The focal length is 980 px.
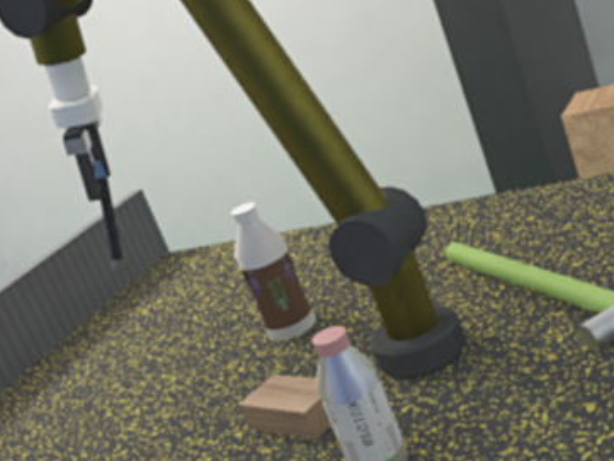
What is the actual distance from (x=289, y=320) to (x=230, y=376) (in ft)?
0.330

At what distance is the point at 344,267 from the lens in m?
0.982

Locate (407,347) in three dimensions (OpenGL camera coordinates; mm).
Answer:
(101, -119, -987)

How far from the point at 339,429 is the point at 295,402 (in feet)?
0.429

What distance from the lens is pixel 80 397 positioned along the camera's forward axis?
4.164 ft

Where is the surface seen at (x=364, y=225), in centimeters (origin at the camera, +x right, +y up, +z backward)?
(5.6, 0.5, -94.6)

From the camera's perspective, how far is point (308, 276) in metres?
1.373

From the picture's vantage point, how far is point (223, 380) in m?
1.159

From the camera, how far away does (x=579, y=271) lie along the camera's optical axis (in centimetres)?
108.6

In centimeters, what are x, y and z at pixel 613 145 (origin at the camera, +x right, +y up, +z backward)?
(71.3, 19.8, -228.6)

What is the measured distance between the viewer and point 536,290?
1.060 m

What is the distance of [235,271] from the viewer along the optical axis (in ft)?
4.946

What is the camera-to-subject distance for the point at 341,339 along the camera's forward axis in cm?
83.0

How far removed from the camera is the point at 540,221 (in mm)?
1254

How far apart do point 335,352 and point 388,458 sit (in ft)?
0.354
